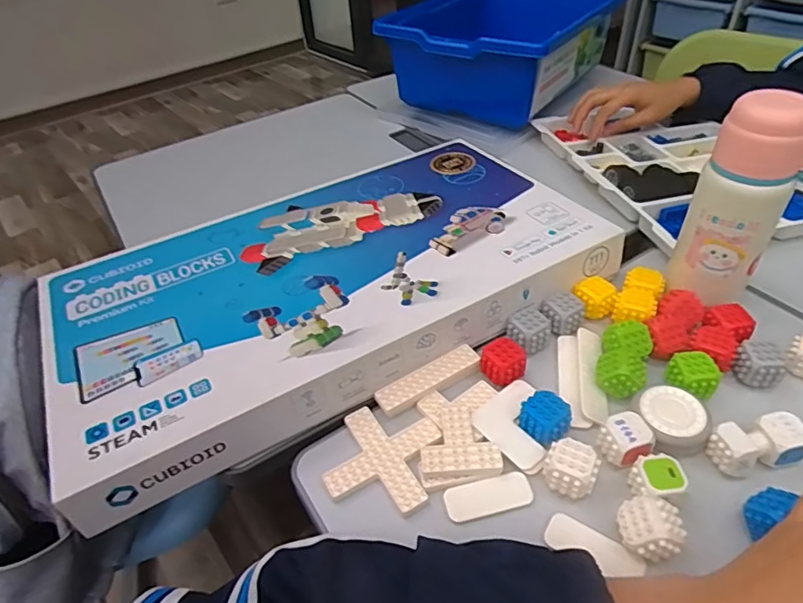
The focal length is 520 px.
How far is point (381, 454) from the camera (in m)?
0.424
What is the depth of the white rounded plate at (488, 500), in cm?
40.3
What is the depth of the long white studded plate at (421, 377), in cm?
47.3
